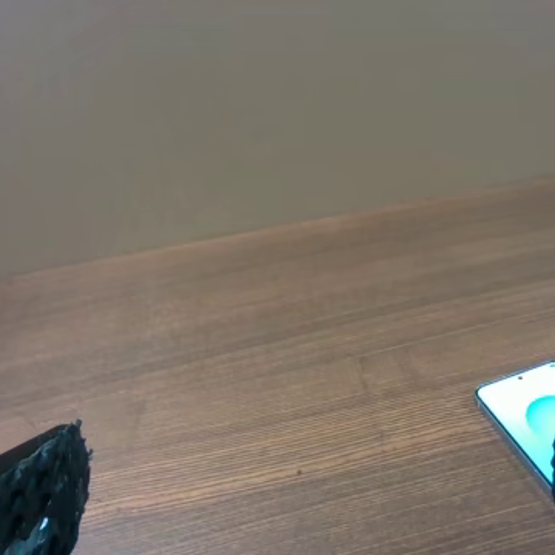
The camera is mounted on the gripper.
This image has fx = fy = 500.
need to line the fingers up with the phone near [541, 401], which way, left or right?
Right
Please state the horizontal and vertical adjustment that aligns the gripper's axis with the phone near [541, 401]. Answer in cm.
13.4 centimetres right and 13.8 centimetres down
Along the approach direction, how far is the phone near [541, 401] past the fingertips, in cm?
18.1 centimetres
